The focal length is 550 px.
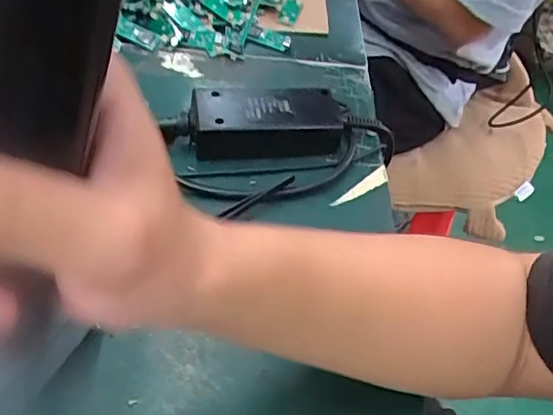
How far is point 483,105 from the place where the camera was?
36.99 inches

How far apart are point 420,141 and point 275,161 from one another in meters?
0.483

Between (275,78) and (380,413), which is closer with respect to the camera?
(380,413)

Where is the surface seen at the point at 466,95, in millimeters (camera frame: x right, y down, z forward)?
(299, -176, 864)

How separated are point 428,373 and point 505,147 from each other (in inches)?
27.59

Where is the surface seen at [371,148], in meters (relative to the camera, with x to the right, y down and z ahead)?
(0.079, -0.049, 0.456)

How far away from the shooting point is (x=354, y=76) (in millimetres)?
522

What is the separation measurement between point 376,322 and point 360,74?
0.310 meters

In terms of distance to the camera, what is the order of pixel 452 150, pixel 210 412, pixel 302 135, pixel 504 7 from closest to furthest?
pixel 210 412, pixel 302 135, pixel 504 7, pixel 452 150

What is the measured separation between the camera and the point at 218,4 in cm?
56.0

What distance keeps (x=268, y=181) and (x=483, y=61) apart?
0.508 meters

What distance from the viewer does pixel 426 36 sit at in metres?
0.721

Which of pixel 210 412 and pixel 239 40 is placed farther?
pixel 239 40

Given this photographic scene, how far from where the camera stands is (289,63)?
0.537m

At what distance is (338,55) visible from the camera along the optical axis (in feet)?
1.783

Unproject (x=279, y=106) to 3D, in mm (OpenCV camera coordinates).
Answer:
(2, -80, 434)

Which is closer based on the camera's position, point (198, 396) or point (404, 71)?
point (198, 396)

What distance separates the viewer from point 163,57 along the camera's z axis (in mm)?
515

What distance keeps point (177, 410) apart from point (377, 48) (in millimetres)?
597

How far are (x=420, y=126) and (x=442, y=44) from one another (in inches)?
5.30

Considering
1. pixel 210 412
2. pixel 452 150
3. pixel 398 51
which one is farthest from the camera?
pixel 452 150

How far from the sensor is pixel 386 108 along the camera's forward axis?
785mm

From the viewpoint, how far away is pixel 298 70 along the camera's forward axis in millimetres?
533
